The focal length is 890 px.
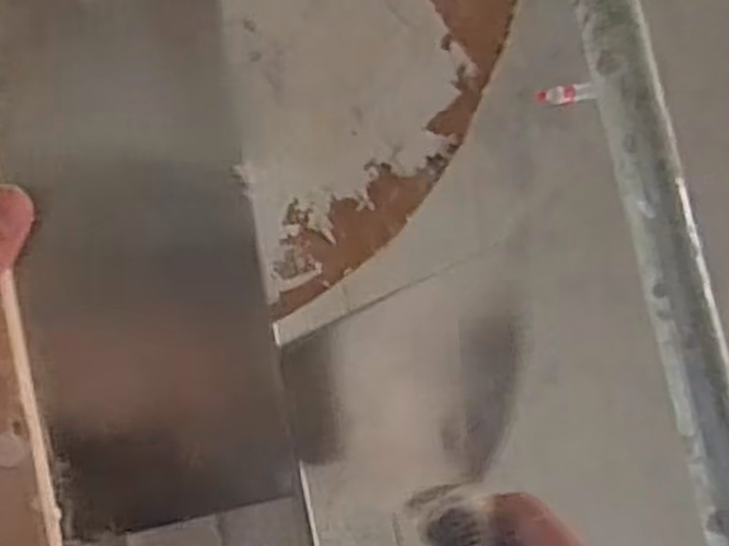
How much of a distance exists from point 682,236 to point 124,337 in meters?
0.514

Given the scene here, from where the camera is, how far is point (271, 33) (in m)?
0.526

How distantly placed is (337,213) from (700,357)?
1.080ft

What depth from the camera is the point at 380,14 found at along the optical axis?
544 mm

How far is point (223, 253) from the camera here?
1.034ft

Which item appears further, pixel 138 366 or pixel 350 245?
pixel 350 245

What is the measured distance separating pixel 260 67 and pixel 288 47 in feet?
0.071

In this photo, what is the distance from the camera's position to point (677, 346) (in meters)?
0.701

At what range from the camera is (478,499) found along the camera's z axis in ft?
1.252

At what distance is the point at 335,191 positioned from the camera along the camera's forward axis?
52.2 cm

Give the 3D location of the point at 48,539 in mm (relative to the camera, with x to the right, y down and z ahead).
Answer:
(-109, 92, 297)

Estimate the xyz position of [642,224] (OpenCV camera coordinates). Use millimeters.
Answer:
(210, -37, 710)

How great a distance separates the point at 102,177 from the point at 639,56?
1.711 ft

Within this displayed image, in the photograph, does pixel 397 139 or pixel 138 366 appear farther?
pixel 397 139

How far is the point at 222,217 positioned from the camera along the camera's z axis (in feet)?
1.029

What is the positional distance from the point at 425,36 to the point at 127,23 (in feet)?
0.919

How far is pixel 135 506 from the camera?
31.2cm

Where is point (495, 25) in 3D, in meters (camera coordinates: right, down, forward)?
(0.078, -0.152, 0.559)

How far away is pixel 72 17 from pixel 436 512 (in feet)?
0.798

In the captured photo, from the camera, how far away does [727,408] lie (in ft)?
2.251
